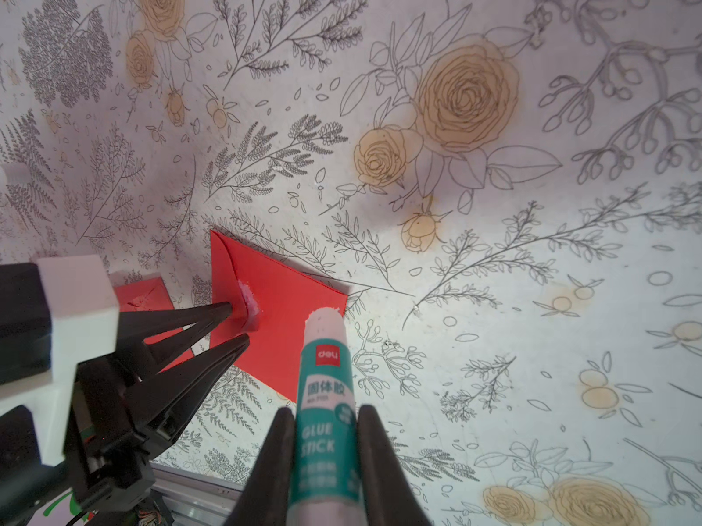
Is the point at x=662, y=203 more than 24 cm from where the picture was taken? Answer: No.
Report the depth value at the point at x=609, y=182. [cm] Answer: Approx. 12.2 cm.
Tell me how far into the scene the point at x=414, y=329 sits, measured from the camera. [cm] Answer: Approx. 17.5 cm.
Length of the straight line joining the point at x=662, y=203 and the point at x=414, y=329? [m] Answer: Approx. 0.111 m.
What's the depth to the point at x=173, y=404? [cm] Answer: Approx. 16.4 cm.
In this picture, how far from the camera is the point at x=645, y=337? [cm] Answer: Approx. 13.5 cm.
